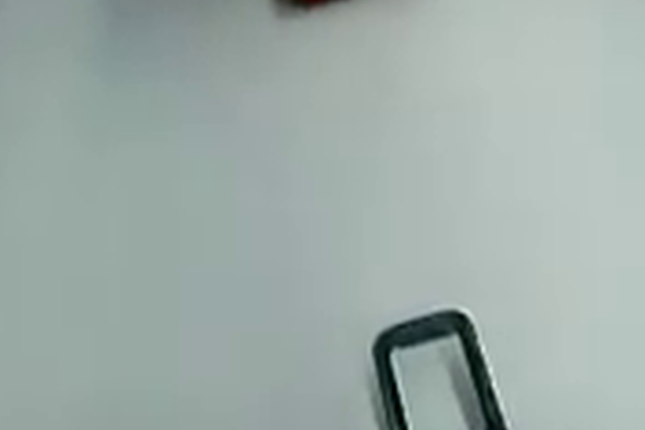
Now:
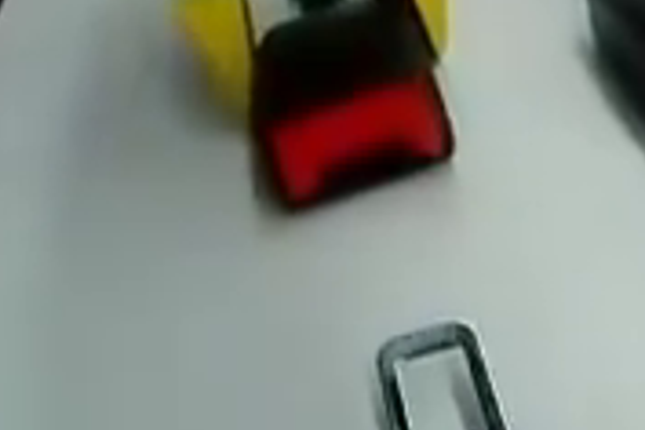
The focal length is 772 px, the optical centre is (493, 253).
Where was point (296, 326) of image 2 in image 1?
[313, 85]
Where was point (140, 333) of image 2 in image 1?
[182, 106]
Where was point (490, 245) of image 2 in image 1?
[468, 22]
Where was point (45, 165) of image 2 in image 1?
[88, 9]
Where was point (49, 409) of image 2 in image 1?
[102, 171]
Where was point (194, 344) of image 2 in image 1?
[229, 107]
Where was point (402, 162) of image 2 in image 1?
out of view
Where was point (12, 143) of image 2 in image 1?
out of view
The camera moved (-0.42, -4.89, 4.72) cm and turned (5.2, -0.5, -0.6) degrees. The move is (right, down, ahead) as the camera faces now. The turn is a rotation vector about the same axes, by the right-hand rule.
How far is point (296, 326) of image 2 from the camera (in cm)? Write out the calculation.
Same point in image 1: (313, 85)
Lens distortion: too large to triangulate
Estimated depth ≈ 18.3 cm
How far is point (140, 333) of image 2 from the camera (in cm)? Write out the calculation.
Same point in image 1: (182, 106)
Lens distortion: too large to triangulate
Estimated depth ≈ 19.0 cm
